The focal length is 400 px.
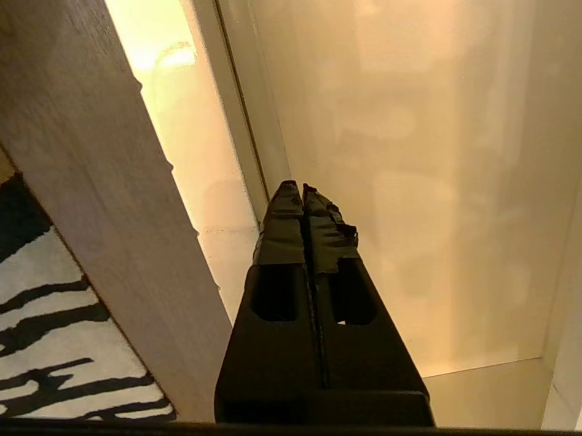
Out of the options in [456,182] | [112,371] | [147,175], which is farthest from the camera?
[112,371]

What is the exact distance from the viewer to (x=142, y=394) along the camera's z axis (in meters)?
0.777

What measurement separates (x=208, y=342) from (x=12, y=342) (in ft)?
1.146

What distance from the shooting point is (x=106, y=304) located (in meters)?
0.655

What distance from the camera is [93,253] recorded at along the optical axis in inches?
23.69

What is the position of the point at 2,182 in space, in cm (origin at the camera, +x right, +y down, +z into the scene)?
(-40.5, -5.0, 52.1)

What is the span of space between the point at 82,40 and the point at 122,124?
107 mm

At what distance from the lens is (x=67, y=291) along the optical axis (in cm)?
62.9

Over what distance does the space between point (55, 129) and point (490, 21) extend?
1.681ft

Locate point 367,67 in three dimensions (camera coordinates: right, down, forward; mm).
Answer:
(35, -70, 187)

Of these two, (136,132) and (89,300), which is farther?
(89,300)

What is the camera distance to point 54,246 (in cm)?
58.4

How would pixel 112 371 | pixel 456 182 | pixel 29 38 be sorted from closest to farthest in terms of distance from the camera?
pixel 456 182 → pixel 29 38 → pixel 112 371

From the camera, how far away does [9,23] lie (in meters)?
0.431

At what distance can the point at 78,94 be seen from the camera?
480 mm

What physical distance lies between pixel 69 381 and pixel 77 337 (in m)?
0.124

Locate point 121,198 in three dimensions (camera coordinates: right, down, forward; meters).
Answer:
(-0.248, -0.029, 0.560)

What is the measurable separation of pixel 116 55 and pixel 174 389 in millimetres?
635

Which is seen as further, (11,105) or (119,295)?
(119,295)

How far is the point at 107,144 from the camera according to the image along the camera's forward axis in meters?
0.517

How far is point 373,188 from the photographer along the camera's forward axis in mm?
221

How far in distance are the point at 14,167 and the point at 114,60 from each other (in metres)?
0.214

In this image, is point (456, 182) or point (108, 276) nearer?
point (456, 182)
